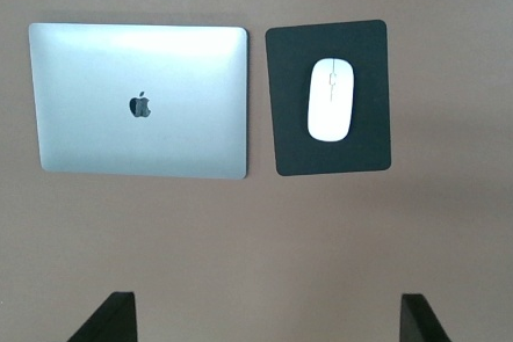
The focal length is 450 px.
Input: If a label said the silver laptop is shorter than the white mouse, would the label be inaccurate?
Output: yes
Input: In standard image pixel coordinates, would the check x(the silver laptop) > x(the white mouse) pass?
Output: no
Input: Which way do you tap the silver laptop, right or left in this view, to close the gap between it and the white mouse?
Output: right
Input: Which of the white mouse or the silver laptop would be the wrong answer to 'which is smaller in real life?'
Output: the silver laptop
